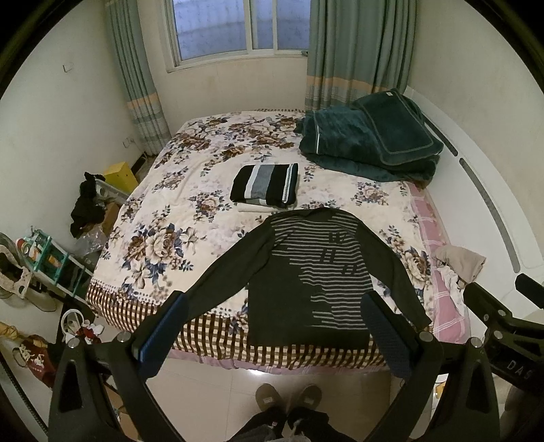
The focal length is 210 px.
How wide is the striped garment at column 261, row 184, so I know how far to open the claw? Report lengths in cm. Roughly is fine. Approximately 28 cm
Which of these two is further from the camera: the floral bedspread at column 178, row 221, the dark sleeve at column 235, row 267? The floral bedspread
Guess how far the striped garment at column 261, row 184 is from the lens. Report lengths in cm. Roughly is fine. Approximately 90 cm
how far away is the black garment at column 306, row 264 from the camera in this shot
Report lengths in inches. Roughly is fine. Approximately 31 in
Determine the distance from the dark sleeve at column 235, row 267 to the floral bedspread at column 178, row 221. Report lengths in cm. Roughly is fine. Approximately 38 cm
